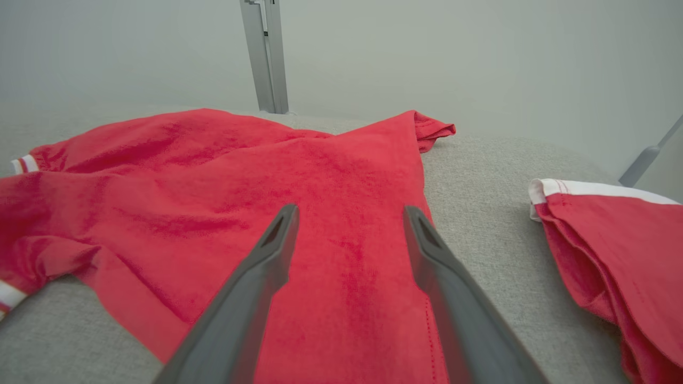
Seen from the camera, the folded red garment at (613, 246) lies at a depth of 15 cm.
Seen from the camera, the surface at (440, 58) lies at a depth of 57 cm.
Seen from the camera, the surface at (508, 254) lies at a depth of 19 cm.
